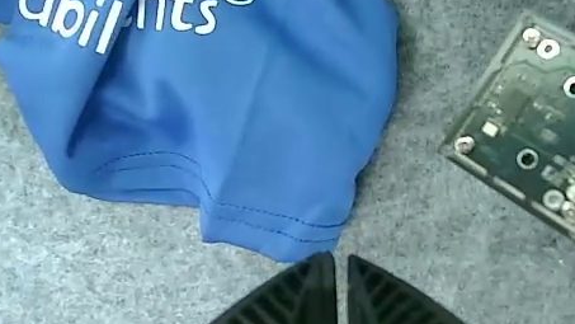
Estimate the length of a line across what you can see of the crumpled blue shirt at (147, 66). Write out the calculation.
True span ~ 13.8 cm
Edges: (0, 66), (396, 66)
Span in the image = 396 - 0 = 396 px
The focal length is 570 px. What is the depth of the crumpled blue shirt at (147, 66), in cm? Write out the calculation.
Distance = focal length * true span / span in the image = 570 * 13.8 / 396 = 19.9 cm
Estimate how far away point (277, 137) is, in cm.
19.8
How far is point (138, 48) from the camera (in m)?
0.200
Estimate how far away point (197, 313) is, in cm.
25.5
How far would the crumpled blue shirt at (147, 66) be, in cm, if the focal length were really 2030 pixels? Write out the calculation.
Distance = focal length * true span / span in the image = 2030 * 13.8 / 396 = 70.7 cm
